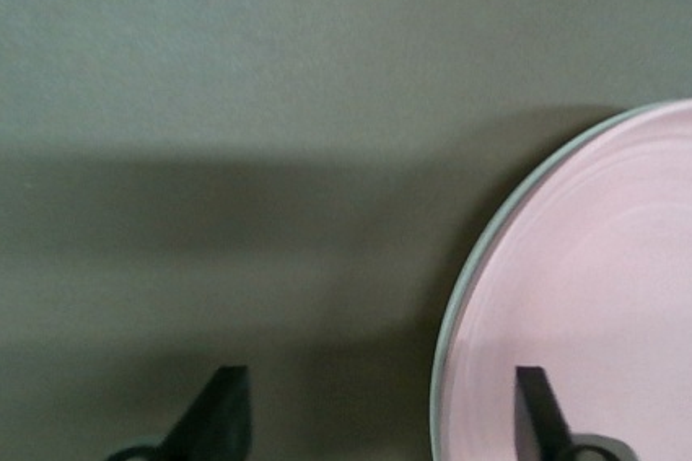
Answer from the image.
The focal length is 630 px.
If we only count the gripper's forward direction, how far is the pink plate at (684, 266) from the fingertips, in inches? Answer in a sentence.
To be level with the pink plate at (684, 266), the gripper must still advance 3.0 in.
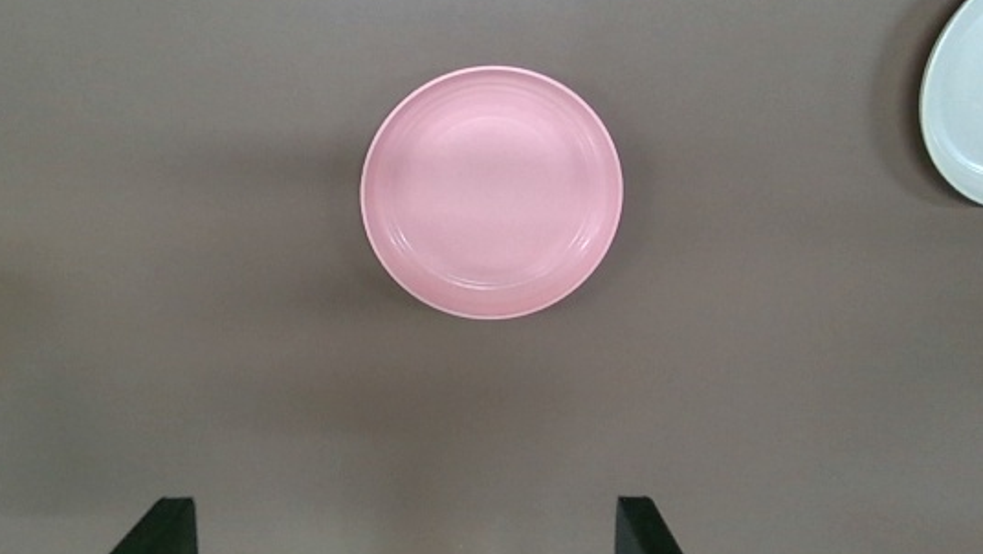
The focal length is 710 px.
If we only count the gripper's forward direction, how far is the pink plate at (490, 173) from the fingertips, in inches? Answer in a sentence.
To be level with the pink plate at (490, 173), the gripper must still advance 15.7 in.
